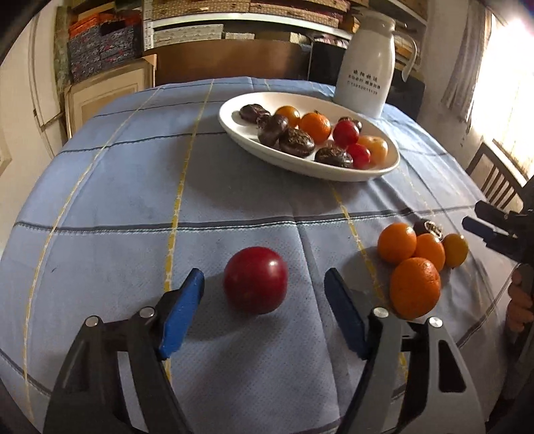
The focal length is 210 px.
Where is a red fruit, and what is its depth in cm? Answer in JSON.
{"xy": [256, 271], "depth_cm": 10.0}
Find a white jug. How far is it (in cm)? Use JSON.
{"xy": [367, 66], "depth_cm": 33.2}
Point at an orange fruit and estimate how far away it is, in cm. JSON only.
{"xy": [397, 240], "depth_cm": 13.7}
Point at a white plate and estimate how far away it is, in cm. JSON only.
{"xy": [249, 142], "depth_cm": 18.4}
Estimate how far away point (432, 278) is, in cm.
10.3
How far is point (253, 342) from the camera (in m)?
0.109
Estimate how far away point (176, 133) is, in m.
0.266
